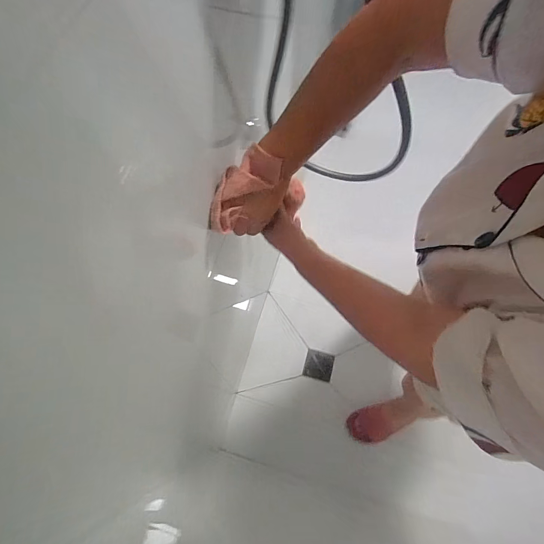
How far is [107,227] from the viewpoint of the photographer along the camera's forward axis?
1.103 meters

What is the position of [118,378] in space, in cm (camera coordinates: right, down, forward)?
(-50.1, 34.5, 110.0)

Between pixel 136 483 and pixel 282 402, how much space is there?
19.52 inches

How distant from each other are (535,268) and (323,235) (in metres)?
0.510

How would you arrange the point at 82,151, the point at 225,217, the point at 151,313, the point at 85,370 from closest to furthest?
the point at 225,217
the point at 82,151
the point at 85,370
the point at 151,313

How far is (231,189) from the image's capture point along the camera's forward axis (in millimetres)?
453

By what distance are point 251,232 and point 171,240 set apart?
773 mm

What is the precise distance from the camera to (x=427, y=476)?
110.1 cm

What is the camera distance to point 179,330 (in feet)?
4.042

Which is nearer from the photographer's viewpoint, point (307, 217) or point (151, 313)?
point (307, 217)

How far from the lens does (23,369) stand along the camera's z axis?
961 mm

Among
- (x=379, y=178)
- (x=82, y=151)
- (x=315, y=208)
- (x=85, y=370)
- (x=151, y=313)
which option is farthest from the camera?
(x=151, y=313)

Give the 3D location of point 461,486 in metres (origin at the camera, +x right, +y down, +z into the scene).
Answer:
(0.602, 0.681, 1.072)

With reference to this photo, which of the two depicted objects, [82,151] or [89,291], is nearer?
[82,151]

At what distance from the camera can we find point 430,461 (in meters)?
1.133

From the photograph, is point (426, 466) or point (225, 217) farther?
point (426, 466)

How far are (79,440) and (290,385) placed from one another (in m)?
0.657

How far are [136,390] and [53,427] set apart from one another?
0.236 meters

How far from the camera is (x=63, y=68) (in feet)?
2.369

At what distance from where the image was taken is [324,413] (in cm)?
114.8

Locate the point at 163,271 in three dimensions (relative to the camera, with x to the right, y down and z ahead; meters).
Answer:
(-0.395, -0.001, 1.234)

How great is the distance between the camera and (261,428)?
1147 millimetres

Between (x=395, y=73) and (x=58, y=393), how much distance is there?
3.751 ft
